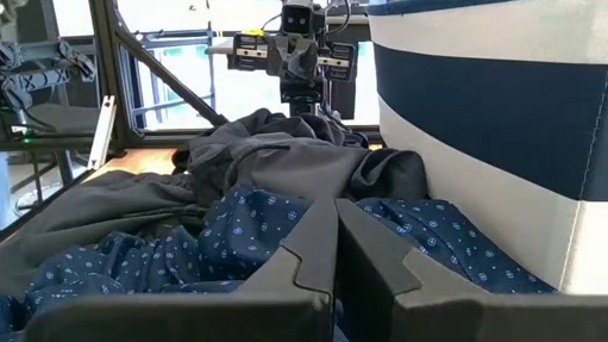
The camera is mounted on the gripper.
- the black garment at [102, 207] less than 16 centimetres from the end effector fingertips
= no
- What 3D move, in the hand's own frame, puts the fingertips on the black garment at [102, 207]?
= 21.9 centimetres left, 14.7 centimetres down, 26.4 centimetres forward
